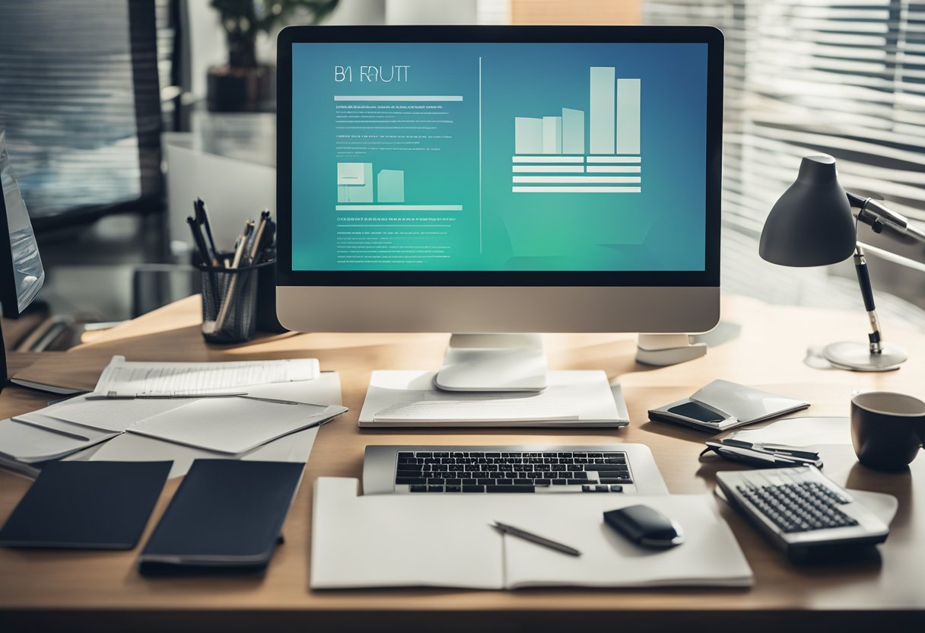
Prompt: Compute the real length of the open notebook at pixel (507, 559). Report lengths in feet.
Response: 1.2 feet or so.

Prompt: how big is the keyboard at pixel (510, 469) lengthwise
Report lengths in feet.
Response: I'd put the keyboard at pixel (510, 469) at 0.9 feet.

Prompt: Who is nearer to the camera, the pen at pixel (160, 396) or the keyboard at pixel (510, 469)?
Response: That's the keyboard.

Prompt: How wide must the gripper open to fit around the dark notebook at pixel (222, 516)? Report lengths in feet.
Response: 0.4 feet

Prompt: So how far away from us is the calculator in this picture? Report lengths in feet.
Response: Somewhere near 3.9 feet.

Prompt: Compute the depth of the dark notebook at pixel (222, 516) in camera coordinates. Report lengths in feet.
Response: I'd say 3.9 feet.

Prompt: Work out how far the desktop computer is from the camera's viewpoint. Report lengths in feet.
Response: About 4.9 feet.

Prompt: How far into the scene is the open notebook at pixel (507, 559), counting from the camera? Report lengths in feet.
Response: About 3.7 feet.

